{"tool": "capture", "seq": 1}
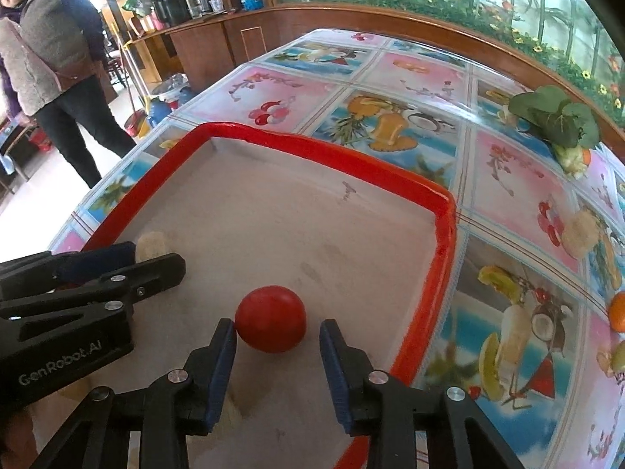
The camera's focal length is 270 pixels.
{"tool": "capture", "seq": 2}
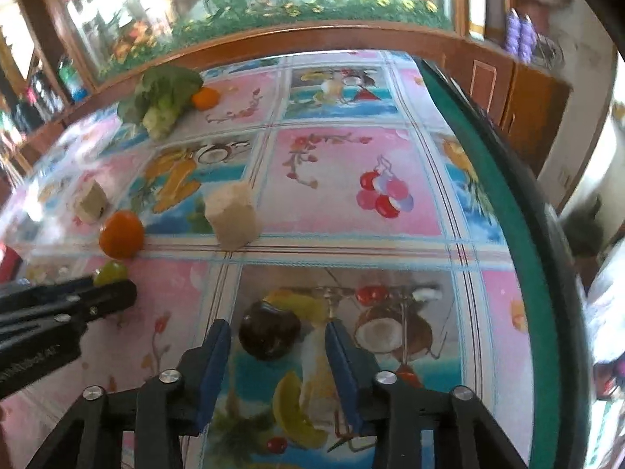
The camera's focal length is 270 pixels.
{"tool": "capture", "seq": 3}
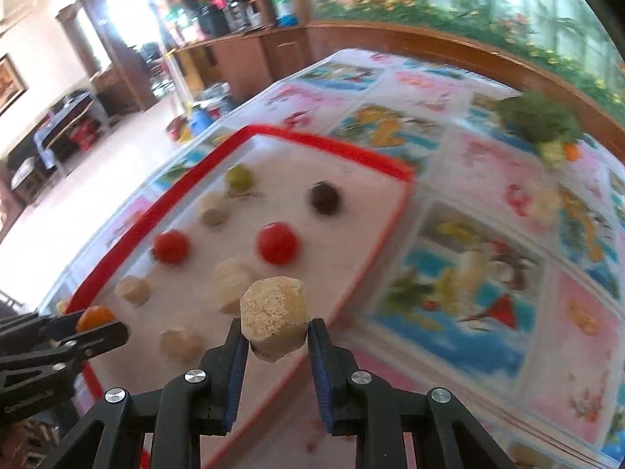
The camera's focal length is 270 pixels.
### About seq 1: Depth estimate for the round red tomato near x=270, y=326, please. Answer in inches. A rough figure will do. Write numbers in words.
Four inches.

